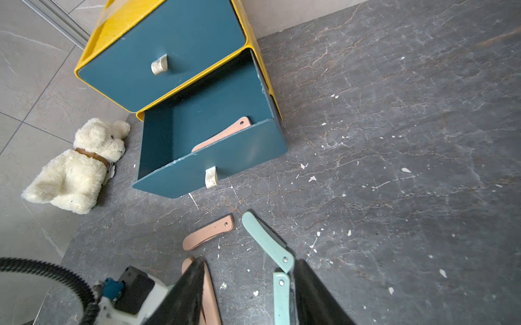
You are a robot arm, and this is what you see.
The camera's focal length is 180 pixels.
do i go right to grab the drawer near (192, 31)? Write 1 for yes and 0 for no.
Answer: 0
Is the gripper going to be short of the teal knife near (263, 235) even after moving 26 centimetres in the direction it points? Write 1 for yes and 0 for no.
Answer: 0
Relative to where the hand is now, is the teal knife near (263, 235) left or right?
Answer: I'd say right.
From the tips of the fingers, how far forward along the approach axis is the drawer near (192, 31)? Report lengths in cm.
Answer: Estimated 16 centimetres.
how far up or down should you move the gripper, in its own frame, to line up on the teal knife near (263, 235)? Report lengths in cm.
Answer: You'd move 12 centimetres down.
